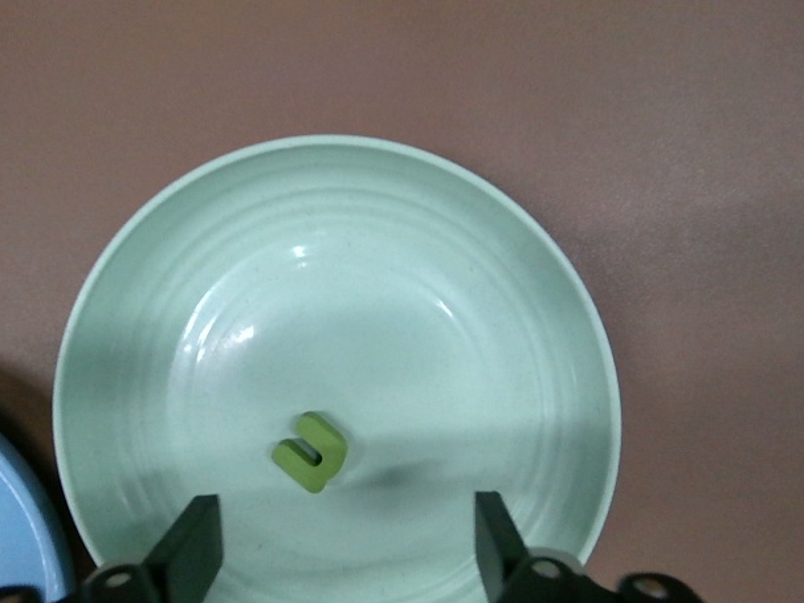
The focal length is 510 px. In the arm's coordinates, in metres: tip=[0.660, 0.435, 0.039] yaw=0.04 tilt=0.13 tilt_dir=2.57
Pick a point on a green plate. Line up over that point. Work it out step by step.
Green plate: pixel (349, 281)
Where the gripper would land: (364, 470)
Error right in the picture: about -0.005 m
Error up in the picture: about 0.073 m
Picture right, in the arm's axes = (cos(yaw), sin(yaw)) = (cos(0.04), sin(0.04)) = (0.999, 0.040)
Picture up, in the arm's axes = (-sin(yaw), cos(yaw)) = (-0.040, 0.999)
Move = error right * picture right + error up * picture up = -0.005 * (0.999, 0.040) + 0.073 * (-0.040, 0.999) = (-0.008, 0.073) m
Goal = tip + move = (0.660, 0.435) + (-0.008, 0.073) = (0.652, 0.508) m
Length of the move = sqrt((-0.008)^2 + 0.073^2) = 0.073 m
Already lined up (within 0.02 m)? 0.073 >= 0.02, so no
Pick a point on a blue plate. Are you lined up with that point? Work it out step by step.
Blue plate: pixel (11, 544)
Where the gripper would land: (364, 470)
Error right in the picture: about -0.148 m
Error up in the picture: about -0.033 m
Picture right, in the arm's axes = (cos(yaw), sin(yaw)) = (cos(0.04), sin(0.04)) = (0.999, 0.040)
Picture up, in the arm's axes = (-sin(yaw), cos(yaw)) = (-0.040, 0.999)
Move = error right * picture right + error up * picture up = -0.148 * (0.999, 0.040) + (-0.033) * (-0.040, 0.999) = (-0.147, -0.039) m
Goal = tip + move = (0.660, 0.435) + (-0.147, -0.039) = (0.513, 0.396) m
Length of the move = sqrt((-0.147)^2 + (-0.039)^2) = 0.152 m
Lined up (within 0.02 m)? 0.152 >= 0.02, so no
